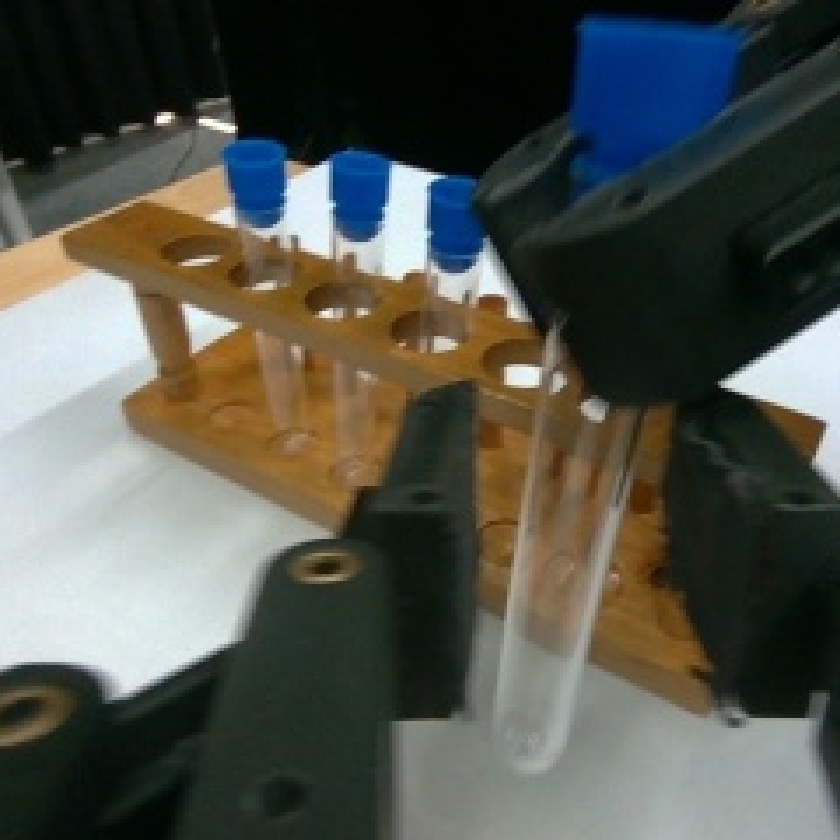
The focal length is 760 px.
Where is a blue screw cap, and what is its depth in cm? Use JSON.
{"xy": [253, 155], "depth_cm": 20.3}
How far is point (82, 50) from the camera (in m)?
1.96
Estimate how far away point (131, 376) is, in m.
0.33
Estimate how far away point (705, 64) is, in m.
0.08
